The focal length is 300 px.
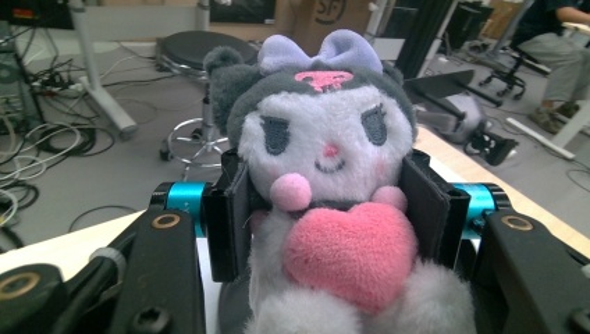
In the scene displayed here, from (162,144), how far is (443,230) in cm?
135.2

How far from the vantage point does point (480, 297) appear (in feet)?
0.234

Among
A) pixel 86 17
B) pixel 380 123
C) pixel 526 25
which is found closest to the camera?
pixel 380 123

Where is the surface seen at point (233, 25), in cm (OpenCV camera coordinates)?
(-48.2, -111.9, 239.1)

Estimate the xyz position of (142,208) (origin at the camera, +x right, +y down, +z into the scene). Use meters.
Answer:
(-0.539, 0.150, 1.071)

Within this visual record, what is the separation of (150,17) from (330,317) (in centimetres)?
167.4

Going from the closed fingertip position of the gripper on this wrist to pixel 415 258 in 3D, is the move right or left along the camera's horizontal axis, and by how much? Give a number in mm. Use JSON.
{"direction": "right", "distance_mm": 22}

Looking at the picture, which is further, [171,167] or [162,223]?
[171,167]

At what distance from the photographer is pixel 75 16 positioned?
120.5 centimetres

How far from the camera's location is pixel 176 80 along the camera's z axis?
1.829 metres

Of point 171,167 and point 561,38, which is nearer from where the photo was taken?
point 171,167

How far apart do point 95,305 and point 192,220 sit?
26 mm

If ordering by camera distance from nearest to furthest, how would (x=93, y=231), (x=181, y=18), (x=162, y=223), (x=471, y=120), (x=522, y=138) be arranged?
(x=162, y=223), (x=93, y=231), (x=181, y=18), (x=471, y=120), (x=522, y=138)

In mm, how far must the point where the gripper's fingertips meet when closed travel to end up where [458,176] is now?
477

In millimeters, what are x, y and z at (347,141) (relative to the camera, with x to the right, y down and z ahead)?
(17, -8, 95)

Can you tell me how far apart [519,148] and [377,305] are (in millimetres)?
2602

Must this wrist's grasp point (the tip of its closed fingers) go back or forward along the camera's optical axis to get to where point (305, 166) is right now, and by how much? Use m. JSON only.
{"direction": "back", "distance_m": 0.018}

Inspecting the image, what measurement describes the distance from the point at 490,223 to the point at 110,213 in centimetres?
118.4

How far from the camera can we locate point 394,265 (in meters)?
0.074

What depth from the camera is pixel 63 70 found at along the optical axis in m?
1.516

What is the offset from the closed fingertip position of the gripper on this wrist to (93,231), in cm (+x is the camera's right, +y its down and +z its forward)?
(-20.9, 5.8, 18.4)

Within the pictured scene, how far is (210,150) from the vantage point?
1.287 m

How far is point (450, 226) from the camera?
0.253 feet

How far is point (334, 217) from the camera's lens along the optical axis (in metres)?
0.081

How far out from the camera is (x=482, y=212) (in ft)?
0.271
